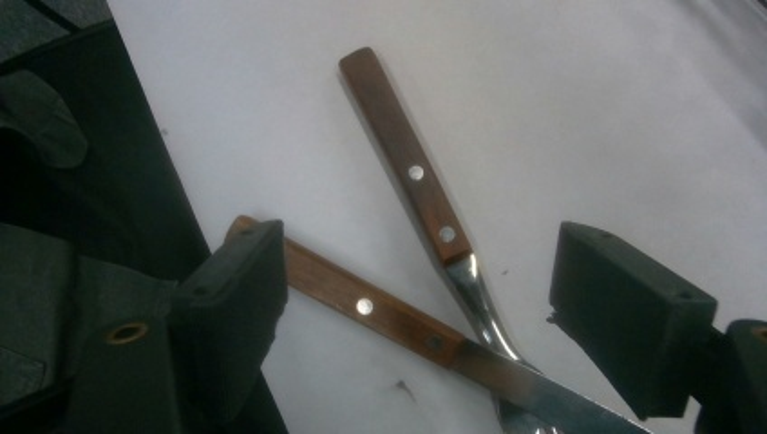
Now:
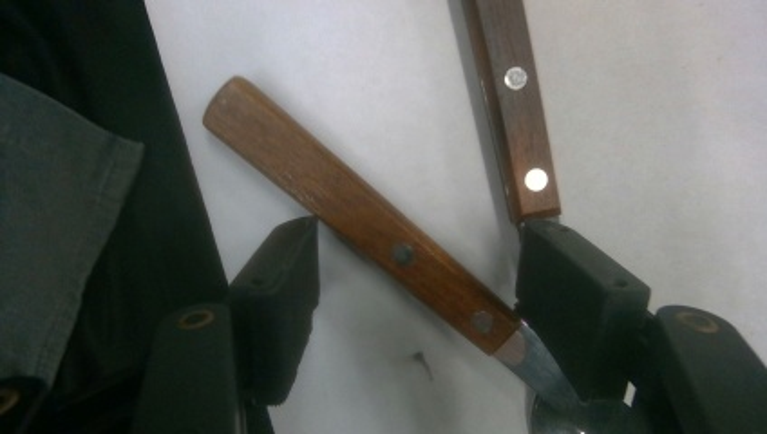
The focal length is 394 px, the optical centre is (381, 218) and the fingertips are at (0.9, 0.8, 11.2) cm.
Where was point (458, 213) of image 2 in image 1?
[406, 270]
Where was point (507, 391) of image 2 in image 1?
[478, 401]
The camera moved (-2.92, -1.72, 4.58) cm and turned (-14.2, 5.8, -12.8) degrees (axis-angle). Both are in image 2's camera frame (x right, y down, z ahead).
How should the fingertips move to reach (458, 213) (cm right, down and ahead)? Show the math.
In image 1: (406, 270)
Lens distortion: small
With the camera's turn undone = (406, 270) rotated by (14.2, -5.8, 12.8) degrees = (365, 172)
Parallax in x = 365 − 458 = -93 px
Pixels from centre = 365 − 381 = -16 px
Depth = (focal length × move right − pixels from centre × move ahead) / parallax = (394 × (-2.92) − (-16) × 4.58) / (-93) = (-1150.48 − (-73.28)) / (-93) = -1077.2 / (-93) = 11.6 cm
Right of the camera = (x − centre x) × depth / focal length = (458 − 381) × 11.6 / 394 = 2.3 cm
Down from the camera = (y − centre y) × depth / focal length = (213 − 218) × 11.6 / 394 = -0.1 cm
Offset = (right, down, depth) − fingertips = (2.3, -0.1, 11.6) − (0.9, 0.8, 11.2) = (1.4, -0.9, 0.4) cm
Between the fingers? maybe
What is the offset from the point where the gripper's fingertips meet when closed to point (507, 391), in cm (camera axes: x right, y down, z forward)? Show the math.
In image 1: (478, 401)
Lens distortion: small
With the camera's turn undone = (478, 401) rotated by (14.2, -5.8, 12.8) degrees = (402, 302)
Parallax in x = 402 − 507 = -105 px
Pixels from centre = 402 − 381 = 21 px
Depth = (focal length × move right − pixels from centre × move ahead) / parallax = (394 × (-2.92) − 21 × 4.58) / (-105) = (-1150.48 − 96.18) / (-105) = -1246.66 / (-105) = 11.9 cm
Right of the camera = (x − centre x) × depth / focal length = (507 − 381) × 11.9 / 394 = 3.8 cm
Down from the camera = (y − centre y) × depth / focal length = (391 − 218) × 11.9 / 394 = 5.2 cm
Offset = (right, down, depth) − fingertips = (3.8, 5.2, 11.9) − (0.9, 0.8, 11.2) = (2.9, 4.4, 0.7) cm
Between the fingers? no
